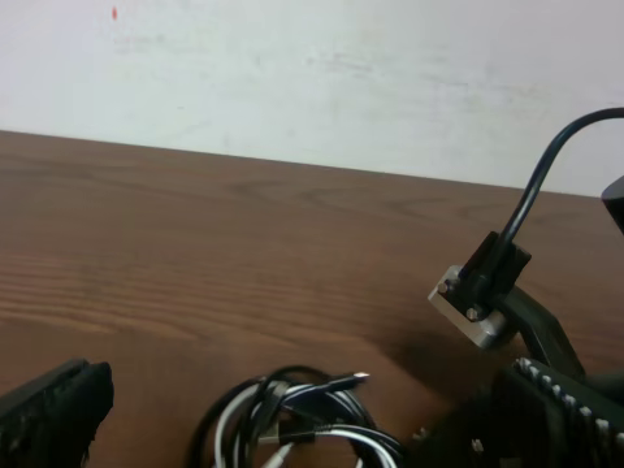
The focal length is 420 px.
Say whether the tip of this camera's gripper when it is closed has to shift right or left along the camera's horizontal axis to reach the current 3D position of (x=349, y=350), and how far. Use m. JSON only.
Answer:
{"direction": "right", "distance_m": 0.031}

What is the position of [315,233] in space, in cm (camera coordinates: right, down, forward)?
(0.3, -0.1, 45.6)

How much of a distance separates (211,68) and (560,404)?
1.737 feet

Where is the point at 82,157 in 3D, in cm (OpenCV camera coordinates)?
(-28.7, -9.5, 52.0)

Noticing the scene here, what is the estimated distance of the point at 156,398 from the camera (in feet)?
0.864

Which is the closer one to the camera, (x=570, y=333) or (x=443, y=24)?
(x=570, y=333)

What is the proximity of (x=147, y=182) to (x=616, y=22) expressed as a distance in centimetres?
61.1

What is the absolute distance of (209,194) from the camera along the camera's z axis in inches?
19.27

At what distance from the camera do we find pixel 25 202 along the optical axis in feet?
1.380

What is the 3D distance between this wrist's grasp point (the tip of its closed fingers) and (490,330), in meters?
0.144

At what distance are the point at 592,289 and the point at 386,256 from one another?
221 mm

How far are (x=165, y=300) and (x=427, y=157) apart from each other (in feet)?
1.381

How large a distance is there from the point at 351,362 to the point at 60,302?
0.226 m

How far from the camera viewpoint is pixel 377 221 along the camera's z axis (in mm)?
495

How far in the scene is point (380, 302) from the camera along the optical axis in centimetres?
37.7

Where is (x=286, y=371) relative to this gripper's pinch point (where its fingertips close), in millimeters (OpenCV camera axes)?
(-15, 62, 198)

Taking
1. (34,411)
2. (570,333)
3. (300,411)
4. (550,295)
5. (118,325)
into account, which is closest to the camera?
(34,411)

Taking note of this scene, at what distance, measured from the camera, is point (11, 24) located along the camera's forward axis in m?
0.478

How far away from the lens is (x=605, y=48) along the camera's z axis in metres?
0.547

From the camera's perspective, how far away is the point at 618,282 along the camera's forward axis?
464 mm

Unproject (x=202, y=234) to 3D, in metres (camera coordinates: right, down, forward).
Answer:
(-0.110, 0.001, 0.422)

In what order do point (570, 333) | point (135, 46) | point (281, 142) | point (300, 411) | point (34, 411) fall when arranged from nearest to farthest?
point (34, 411) → point (300, 411) → point (570, 333) → point (135, 46) → point (281, 142)

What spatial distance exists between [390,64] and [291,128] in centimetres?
14.9

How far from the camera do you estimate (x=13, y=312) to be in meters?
0.301

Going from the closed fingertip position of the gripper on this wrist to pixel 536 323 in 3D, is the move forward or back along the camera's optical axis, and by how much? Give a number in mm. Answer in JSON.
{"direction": "forward", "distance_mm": 106}

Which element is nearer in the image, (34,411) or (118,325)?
(34,411)
